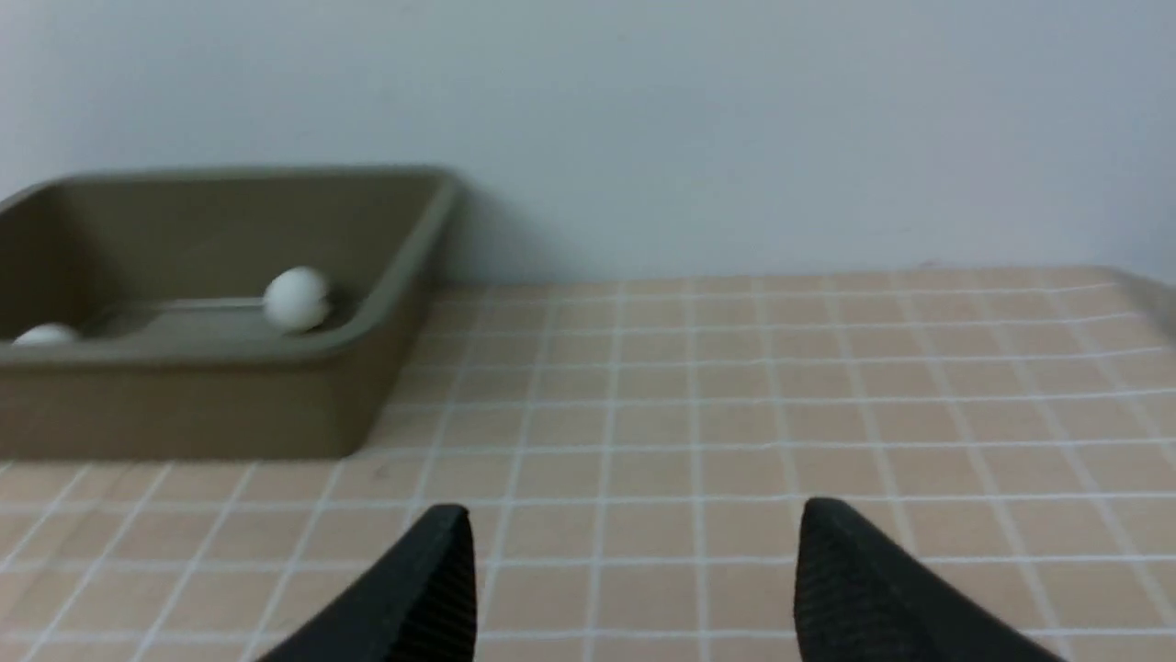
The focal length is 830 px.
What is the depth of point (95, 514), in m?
0.430
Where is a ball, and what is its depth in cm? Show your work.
Position in the image: (296, 306)
Opposite edges: (263, 299), (327, 299)
Size in the image = 327 - 263 = 64 px
Actual size ≈ 4.1 cm
Depth = focal length · actual size / size in the image = 830 · 4.1 / 64 = 53.2 cm
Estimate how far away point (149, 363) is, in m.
0.386
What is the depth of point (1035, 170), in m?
0.559
